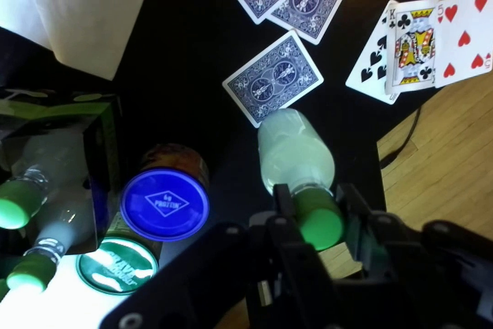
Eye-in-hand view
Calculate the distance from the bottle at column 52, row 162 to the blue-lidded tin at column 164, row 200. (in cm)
11.0 centimetres
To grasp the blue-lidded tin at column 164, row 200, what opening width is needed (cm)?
7.9 centimetres
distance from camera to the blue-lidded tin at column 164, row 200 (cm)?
33.2 centimetres
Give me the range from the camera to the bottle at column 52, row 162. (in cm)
24.6 centimetres
